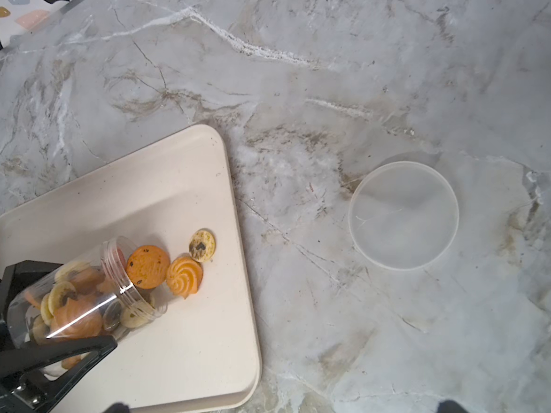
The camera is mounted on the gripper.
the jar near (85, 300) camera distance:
263 mm
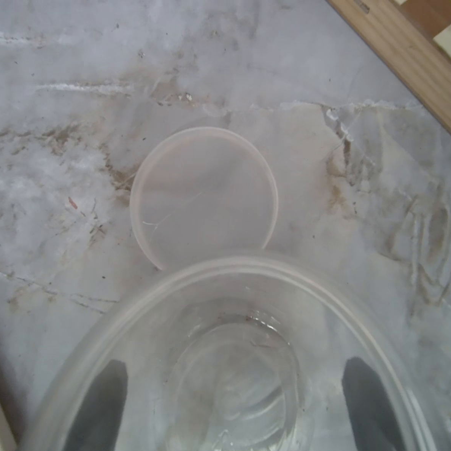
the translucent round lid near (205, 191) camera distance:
156 mm
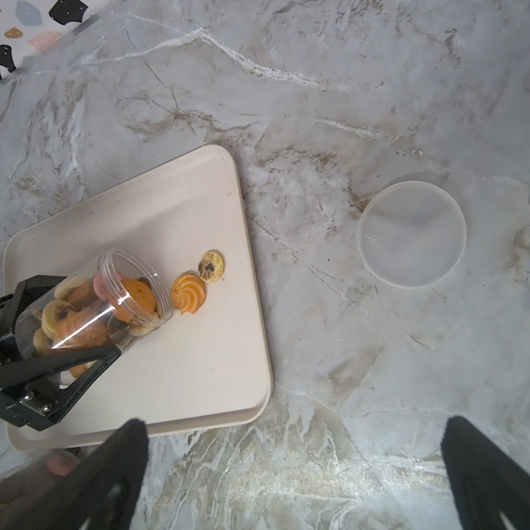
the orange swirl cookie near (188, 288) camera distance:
324 mm
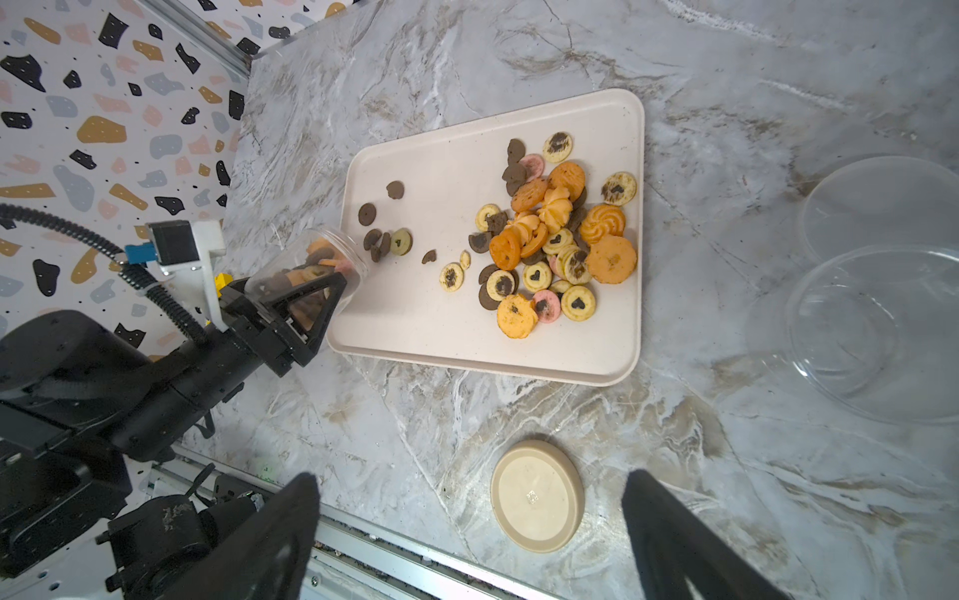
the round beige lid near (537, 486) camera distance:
294 mm
